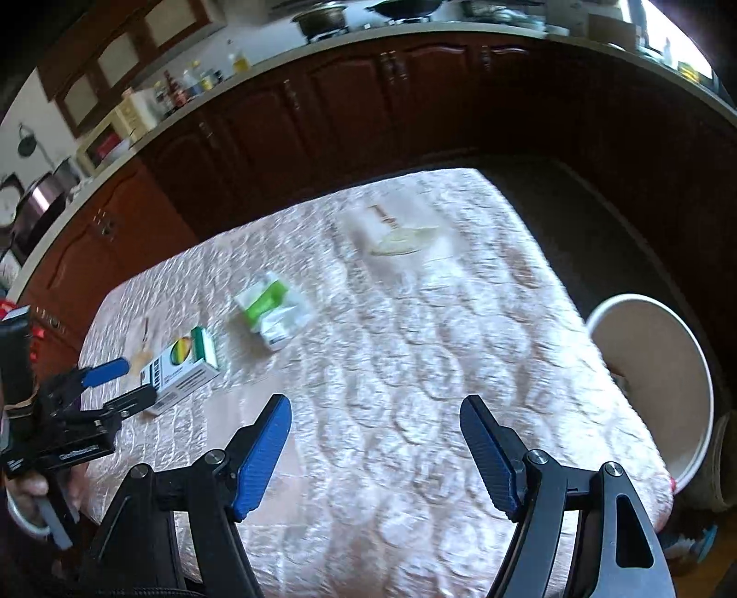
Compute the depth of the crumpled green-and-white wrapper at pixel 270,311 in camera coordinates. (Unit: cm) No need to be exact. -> about 24 cm
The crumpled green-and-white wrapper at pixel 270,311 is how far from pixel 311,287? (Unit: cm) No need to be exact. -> about 5 cm
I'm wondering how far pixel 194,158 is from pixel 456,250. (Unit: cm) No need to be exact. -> about 131 cm
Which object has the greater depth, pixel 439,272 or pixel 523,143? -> pixel 523,143
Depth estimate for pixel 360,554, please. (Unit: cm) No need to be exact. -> about 12 cm
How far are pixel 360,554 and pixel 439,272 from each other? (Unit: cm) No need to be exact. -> about 22 cm
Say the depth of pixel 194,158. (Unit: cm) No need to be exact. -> about 93 cm
